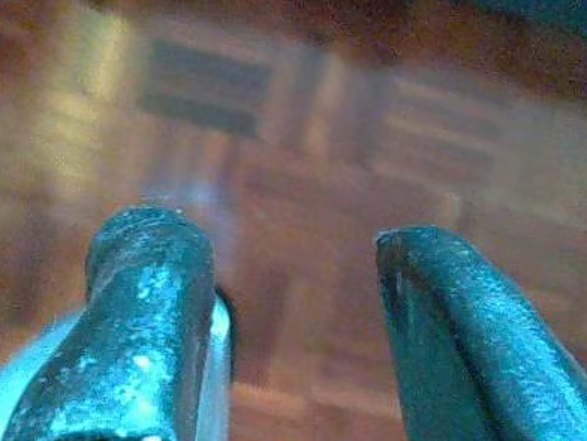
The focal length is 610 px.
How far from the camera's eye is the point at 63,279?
63.5 cm

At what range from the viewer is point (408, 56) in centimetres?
67.6

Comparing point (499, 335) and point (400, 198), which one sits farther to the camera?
point (400, 198)

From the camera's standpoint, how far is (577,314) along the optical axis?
73.1 centimetres

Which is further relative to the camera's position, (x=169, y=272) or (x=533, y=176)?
(x=533, y=176)

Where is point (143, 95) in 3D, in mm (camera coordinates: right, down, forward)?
(-164, -135, 634)

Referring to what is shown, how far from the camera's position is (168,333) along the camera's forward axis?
0.061 m

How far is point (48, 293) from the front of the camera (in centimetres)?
63.4

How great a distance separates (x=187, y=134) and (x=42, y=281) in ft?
0.730

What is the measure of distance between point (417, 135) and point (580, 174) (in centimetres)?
20.7

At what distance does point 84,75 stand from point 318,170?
0.892ft

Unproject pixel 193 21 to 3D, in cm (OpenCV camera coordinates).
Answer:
(-11.0, -21.5, 63.7)

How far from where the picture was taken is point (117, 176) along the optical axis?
2.085 ft

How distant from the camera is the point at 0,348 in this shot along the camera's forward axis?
0.631 metres

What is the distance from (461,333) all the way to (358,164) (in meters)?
0.614

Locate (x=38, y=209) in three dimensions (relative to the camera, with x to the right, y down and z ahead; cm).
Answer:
(-27.5, -1.2, 62.6)

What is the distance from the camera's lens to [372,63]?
670mm

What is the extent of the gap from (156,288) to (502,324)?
0.127ft

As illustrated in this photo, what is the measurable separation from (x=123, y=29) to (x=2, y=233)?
0.831 ft

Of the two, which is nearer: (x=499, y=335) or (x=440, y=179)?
(x=499, y=335)

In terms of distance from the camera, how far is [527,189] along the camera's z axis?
0.710 m
